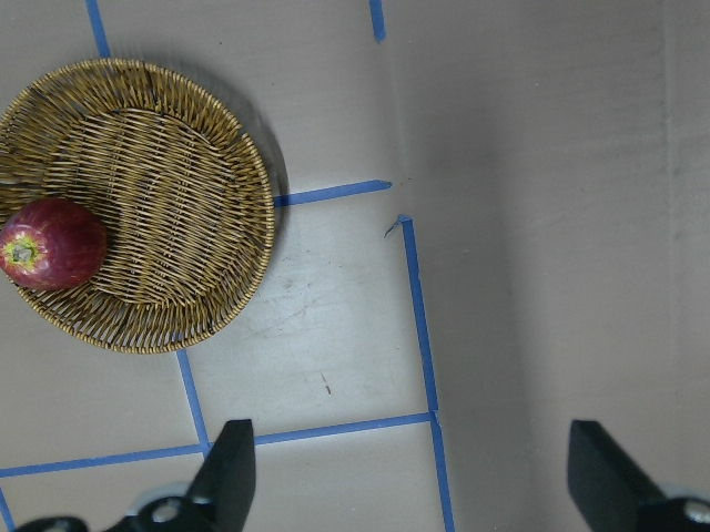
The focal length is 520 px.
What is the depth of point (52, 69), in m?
0.453
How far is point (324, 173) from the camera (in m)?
0.472
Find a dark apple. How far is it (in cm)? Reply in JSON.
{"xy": [51, 243], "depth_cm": 41.2}
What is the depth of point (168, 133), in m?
0.459
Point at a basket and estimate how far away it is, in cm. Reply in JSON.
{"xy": [155, 188], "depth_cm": 47.2}
